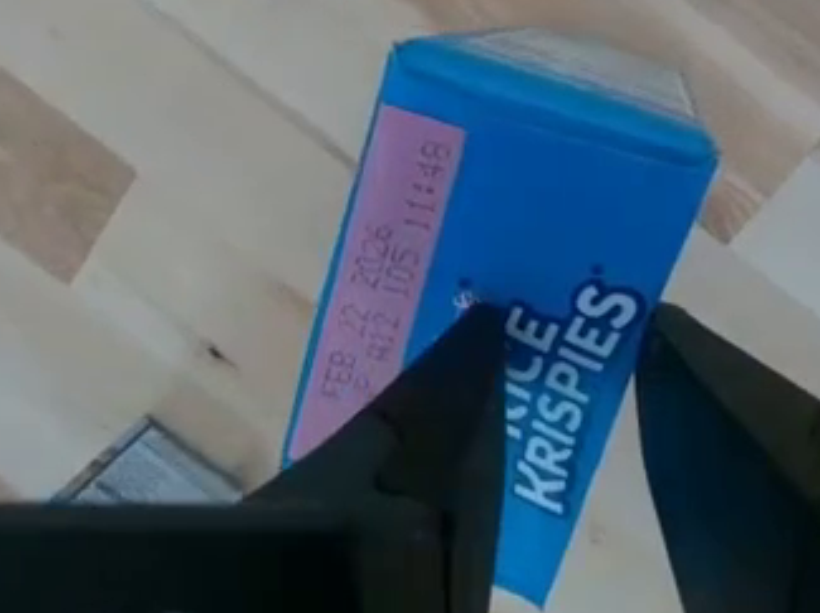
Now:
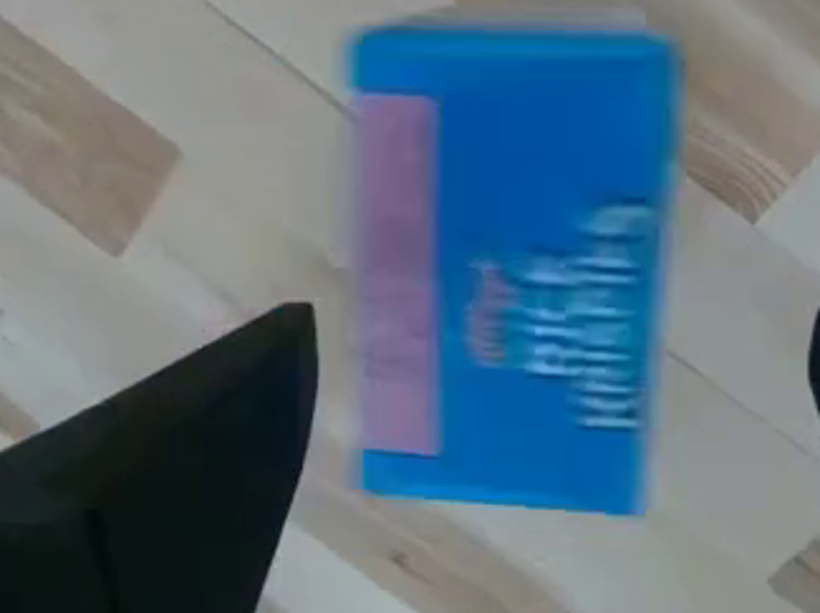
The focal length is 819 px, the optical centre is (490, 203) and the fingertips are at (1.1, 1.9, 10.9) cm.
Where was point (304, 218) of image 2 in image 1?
[265, 244]
